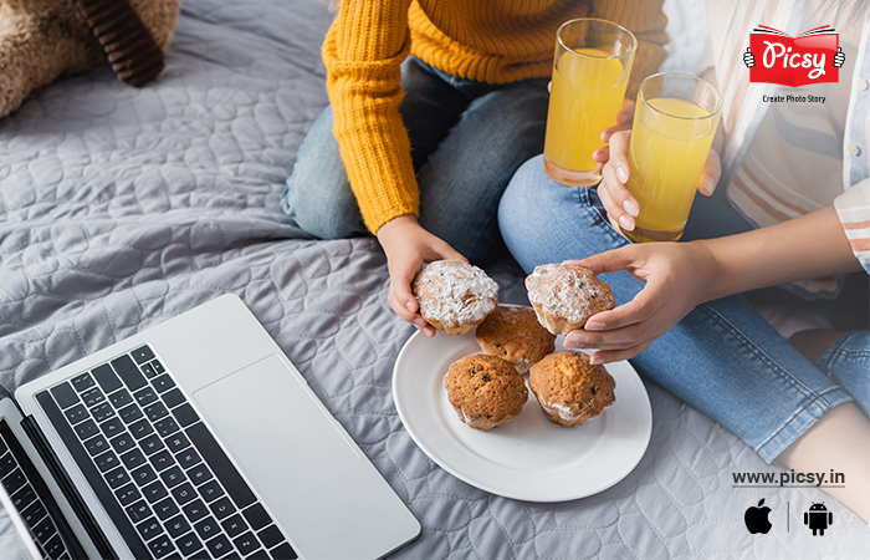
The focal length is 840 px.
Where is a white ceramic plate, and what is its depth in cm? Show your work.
Pixel: (525, 437)
Endpoints: (393, 397), (639, 459)
Size in pixels = √((639 − 393)² + (459 − 397)²) = 254 px
Physical size ≈ 21.9 cm
Depth = focal length × physical size / size in pixels = 840 × 21.9 / 254 = 72.4 cm
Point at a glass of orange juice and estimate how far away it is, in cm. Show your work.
Pixel: (584, 96)
Endpoints: (566, 183), (602, 20)
Size in pixels = √((602 − 566)² + (183 − 20)²) = 167 px
Physical size ≈ 15.3 cm
Depth = focal length × physical size / size in pixels = 840 × 15.3 / 167 = 77.0 cm
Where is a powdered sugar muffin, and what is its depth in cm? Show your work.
Pixel: (454, 295)
Endpoints: (412, 285), (496, 305)
Size in pixels = √((496 − 412)² + (305 − 285)²) = 86 px
Physical size ≈ 7.8 cm
Depth = focal length × physical size / size in pixels = 840 × 7.8 / 86 = 76.2 cm
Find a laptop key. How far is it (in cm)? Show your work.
Pixel: (220, 466)
Endpoints: (193, 424), (249, 504)
Size in pixels = √((249 − 193)² + (504 − 424)²) = 98 px
Physical size ≈ 8.2 cm
Depth = focal length × physical size / size in pixels = 840 × 8.2 / 98 = 70.3 cm
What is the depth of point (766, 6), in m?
0.785
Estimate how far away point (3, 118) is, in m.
1.000
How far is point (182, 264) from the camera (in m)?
0.891
